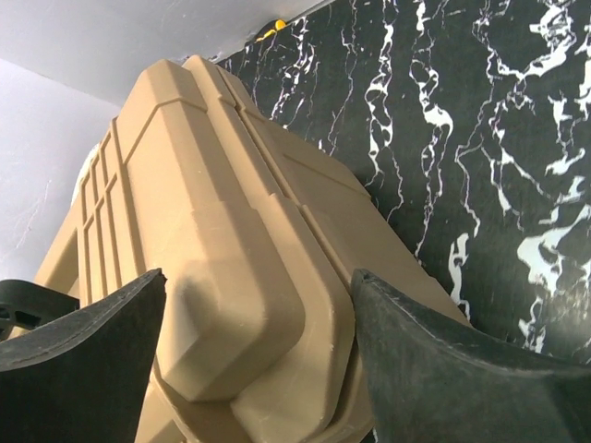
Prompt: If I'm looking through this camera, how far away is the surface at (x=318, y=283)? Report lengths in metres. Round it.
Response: 0.14 metres

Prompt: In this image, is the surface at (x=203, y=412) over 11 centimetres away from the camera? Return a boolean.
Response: true

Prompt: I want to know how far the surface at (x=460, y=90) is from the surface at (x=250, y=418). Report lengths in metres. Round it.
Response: 0.30 metres

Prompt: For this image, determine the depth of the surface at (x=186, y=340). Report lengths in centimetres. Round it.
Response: 14 centimetres

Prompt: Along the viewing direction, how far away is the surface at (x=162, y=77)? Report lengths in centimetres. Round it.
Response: 24 centimetres

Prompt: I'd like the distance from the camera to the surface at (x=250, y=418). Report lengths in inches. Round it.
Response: 6 inches

